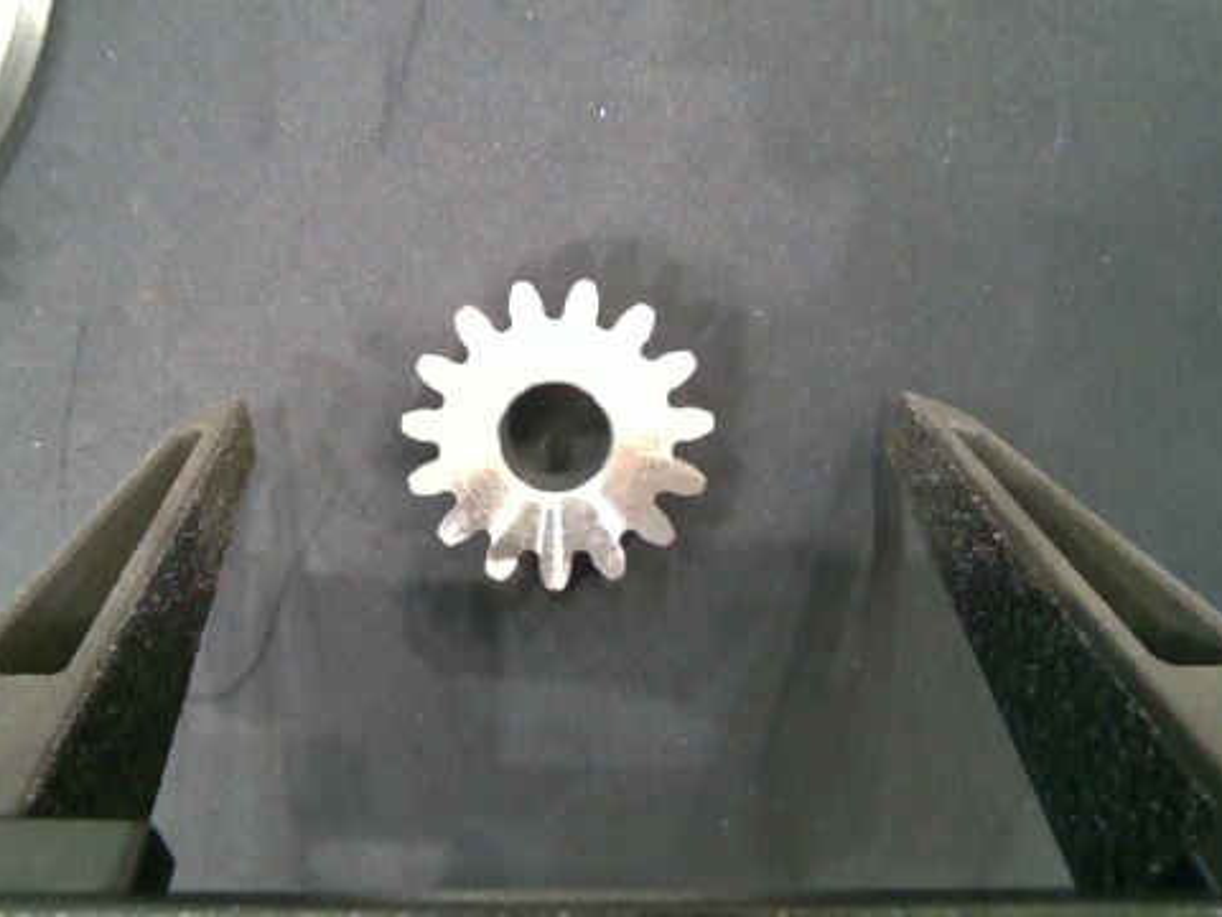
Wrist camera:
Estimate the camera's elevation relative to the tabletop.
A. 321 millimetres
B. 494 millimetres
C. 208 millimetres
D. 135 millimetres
D
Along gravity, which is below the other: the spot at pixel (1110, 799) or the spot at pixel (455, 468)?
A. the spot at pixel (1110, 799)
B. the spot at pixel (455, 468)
B
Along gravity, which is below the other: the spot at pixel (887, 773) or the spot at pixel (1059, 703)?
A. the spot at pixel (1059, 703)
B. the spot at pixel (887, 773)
B
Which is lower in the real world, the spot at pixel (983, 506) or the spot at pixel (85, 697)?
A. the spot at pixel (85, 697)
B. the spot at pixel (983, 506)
B
